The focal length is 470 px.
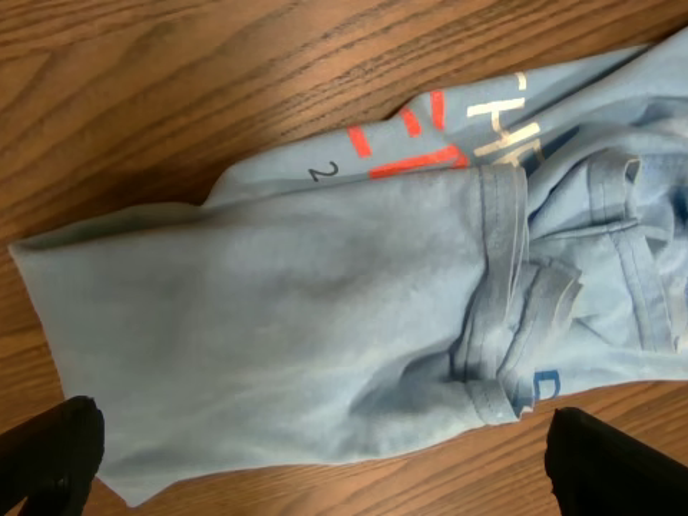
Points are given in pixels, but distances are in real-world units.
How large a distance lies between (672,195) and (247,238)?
224mm

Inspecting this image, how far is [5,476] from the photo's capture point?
66 millimetres

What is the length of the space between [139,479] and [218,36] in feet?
0.771

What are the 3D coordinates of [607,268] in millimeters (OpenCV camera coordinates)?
(136, 6, 244)

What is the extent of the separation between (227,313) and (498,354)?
0.489 ft

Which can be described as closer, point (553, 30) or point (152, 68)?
point (152, 68)

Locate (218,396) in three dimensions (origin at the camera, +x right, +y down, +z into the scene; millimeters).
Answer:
(-66, 73, 242)

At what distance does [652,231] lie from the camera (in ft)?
0.822

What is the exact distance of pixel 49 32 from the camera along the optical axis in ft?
0.658

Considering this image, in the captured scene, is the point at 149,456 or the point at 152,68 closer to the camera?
the point at 152,68

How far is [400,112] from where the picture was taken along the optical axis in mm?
235

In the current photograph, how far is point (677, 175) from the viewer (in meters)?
0.246

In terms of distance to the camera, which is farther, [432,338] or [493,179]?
[432,338]

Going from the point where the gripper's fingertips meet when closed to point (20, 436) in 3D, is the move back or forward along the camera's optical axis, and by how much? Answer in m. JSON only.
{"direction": "back", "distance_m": 0.023}

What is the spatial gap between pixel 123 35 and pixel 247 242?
0.109 m

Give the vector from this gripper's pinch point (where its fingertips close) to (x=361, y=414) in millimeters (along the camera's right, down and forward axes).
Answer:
(14, 56, 172)

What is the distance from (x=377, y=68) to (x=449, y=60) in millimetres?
37

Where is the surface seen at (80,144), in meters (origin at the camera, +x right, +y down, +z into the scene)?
(-0.125, -0.054, 0.216)

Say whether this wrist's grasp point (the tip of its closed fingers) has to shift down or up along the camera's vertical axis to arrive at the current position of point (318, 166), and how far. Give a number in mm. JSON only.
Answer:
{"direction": "up", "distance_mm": 79}

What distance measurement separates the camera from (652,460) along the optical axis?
0.233 feet

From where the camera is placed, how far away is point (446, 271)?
24.3cm

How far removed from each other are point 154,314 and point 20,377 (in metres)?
0.095

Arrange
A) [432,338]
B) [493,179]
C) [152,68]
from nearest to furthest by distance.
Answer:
[152,68] < [493,179] < [432,338]

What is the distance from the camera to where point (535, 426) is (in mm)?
315

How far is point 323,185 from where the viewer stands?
0.772 ft

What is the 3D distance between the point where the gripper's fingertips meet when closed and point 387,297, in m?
0.149

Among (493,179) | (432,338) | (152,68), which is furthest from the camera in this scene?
(432,338)
